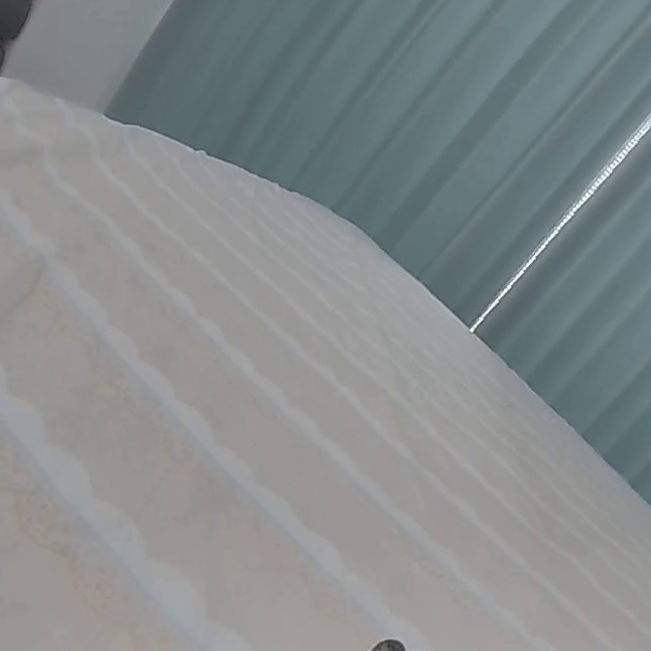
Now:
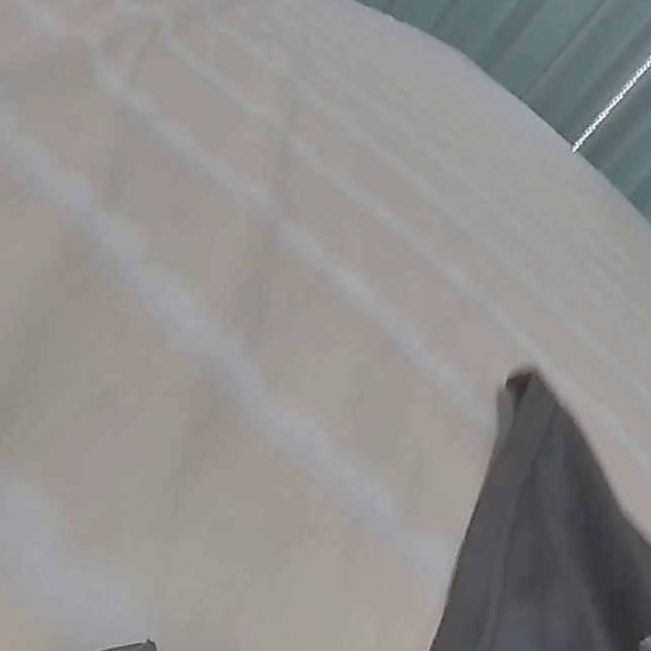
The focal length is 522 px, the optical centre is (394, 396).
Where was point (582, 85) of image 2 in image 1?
[486, 260]
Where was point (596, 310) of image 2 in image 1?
[450, 576]
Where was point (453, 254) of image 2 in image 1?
[195, 540]
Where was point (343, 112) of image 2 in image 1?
[110, 305]
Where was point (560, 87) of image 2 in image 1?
[464, 262]
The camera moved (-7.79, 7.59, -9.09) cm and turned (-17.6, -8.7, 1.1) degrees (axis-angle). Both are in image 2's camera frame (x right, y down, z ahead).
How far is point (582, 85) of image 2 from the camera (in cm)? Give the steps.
In image 1: (486, 260)
Lens distortion: too large to triangulate
Estimated depth ≈ 124.4 cm
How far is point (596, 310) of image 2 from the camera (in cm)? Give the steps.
In image 1: (450, 576)
Lens distortion: too large to triangulate
Estimated depth ≈ 38.0 cm
